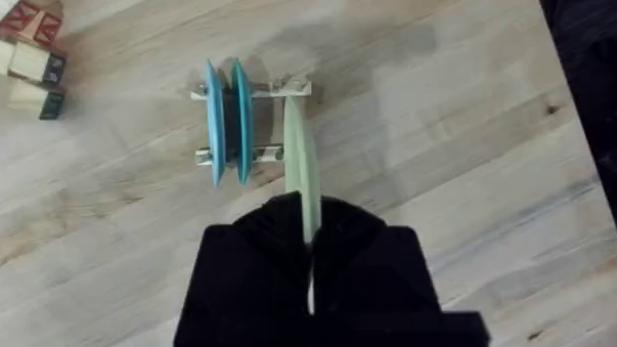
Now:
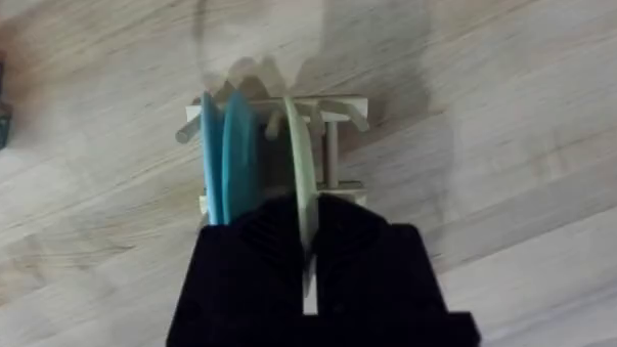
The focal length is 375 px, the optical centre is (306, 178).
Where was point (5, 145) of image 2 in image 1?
[57, 117]
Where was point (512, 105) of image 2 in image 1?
[407, 89]
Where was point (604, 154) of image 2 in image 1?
[473, 122]
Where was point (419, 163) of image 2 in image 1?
[350, 129]
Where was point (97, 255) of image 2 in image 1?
[113, 205]
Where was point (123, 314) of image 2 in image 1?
[128, 259]
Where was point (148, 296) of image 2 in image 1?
[150, 241]
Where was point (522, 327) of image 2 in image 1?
[443, 263]
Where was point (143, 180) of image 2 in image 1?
[154, 144]
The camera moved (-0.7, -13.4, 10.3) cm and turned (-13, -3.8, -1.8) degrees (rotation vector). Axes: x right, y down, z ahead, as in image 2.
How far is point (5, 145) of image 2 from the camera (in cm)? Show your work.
Same point in image 1: (57, 117)
Lens distortion: small
Corrected for the turn = (57, 117) rotated by (13, 3.8, 1.8) degrees = (80, 21)
Shift in y = 21 - 145 = -124 px
Pixels from centre = 21 - 178 = -157 px
Depth = (focal length * move down - pixels from centre * move ahead) / shift = (375 * (-13.4) - (-157) * 10.3) / (-124) = (-5025 - (-1617.1)) / (-124) = -3407.9 / (-124) = 27.5 cm
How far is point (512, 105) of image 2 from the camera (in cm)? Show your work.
Same point in image 1: (407, 89)
Lens distortion: small
Corrected for the turn = (407, 89) rotated by (13, 3.8, 1.8) degrees = (449, -7)
Shift in y = -7 - 105 = -112 px
Pixels from centre = -7 - 178 = -185 px
Depth = (focal length * move down - pixels from centre * move ahead) / shift = (375 * (-13.4) - (-185) * 10.3) / (-112) = (-5025 - (-1905.5)) / (-112) = -3119.5 / (-112) = 27.9 cm
